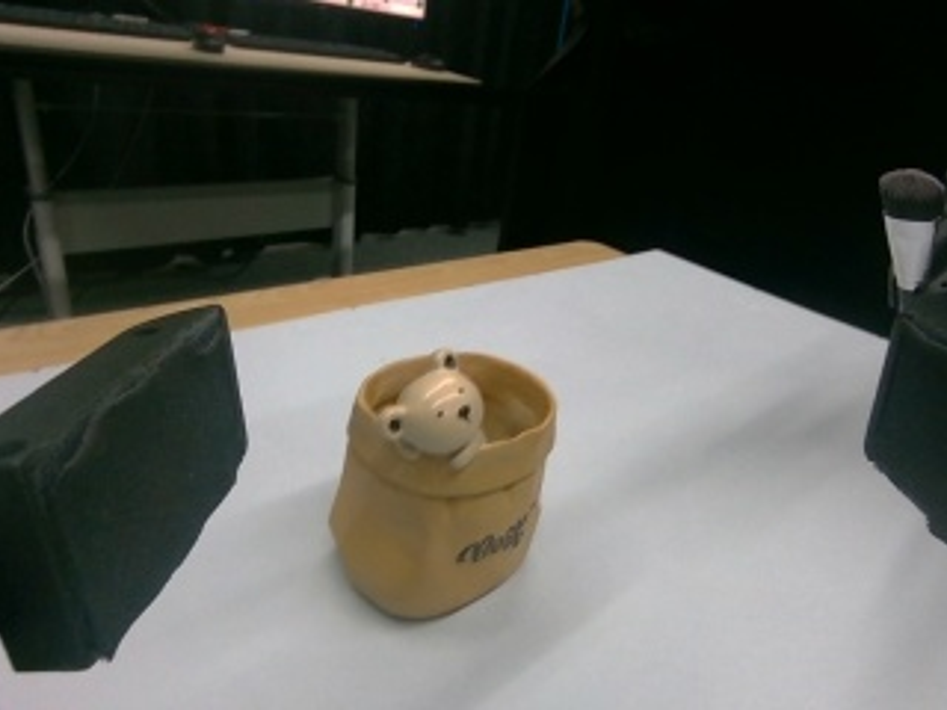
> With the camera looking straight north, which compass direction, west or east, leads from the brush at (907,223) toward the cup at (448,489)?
west
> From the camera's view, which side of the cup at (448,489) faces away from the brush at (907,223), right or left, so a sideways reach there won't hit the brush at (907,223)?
left
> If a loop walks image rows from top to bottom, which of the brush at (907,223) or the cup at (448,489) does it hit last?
the cup
